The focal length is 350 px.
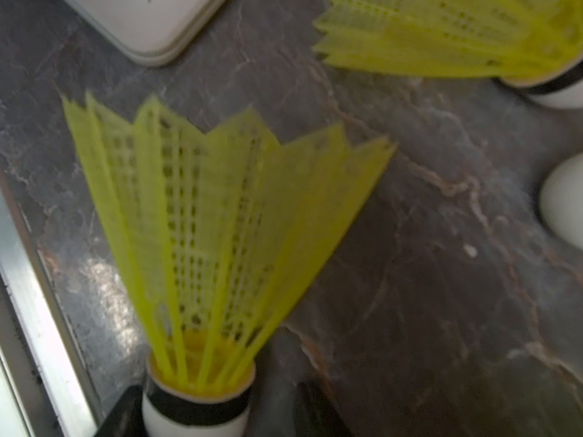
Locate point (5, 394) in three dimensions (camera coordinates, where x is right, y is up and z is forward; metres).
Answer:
(-0.082, -0.048, 0.086)

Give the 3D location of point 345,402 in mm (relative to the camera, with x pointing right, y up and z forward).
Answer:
(14, -50, 107)

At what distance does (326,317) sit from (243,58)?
0.256 ft

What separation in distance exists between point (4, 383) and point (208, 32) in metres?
0.116

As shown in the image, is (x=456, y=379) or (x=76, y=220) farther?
(x=456, y=379)

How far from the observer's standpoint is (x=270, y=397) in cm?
10.2

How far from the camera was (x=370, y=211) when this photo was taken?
112 millimetres

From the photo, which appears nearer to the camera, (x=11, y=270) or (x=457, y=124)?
(x=11, y=270)

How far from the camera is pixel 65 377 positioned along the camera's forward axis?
0.296 ft

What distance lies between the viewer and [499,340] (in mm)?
118

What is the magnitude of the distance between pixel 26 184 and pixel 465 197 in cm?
13.4

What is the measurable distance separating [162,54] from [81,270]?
0.209 ft

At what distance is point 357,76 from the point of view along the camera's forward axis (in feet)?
0.376

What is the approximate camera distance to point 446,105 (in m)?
0.120

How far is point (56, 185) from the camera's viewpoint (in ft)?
0.303

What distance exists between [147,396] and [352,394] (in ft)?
0.194

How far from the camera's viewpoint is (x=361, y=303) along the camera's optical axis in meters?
0.110

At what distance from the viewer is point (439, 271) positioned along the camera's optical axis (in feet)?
0.379

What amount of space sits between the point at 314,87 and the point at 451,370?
89 mm

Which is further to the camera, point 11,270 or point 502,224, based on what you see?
point 502,224

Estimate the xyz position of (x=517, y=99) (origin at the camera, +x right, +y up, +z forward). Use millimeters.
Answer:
(69, 35, 125)
